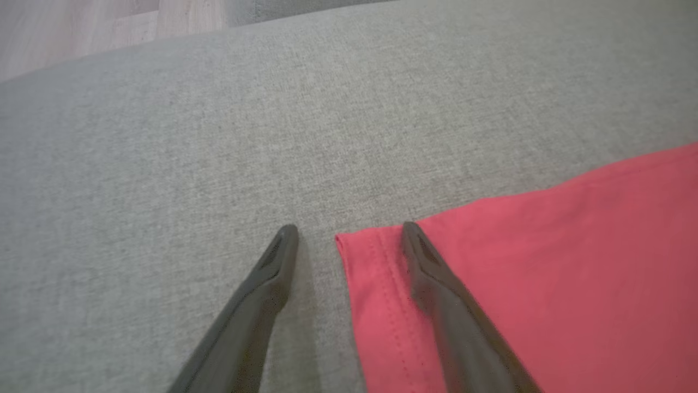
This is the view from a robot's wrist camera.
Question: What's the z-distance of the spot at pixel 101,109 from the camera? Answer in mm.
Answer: I'd estimate 139 mm.

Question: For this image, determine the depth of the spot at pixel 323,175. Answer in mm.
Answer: Roughly 113 mm from the viewpoint.

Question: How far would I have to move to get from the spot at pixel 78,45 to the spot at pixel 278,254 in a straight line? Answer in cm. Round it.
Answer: I'd say 107 cm.

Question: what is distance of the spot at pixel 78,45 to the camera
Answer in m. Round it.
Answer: It's 0.70 m away.

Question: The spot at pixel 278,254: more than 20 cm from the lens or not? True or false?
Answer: false

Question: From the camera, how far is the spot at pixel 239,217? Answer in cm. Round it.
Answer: Around 11 cm.

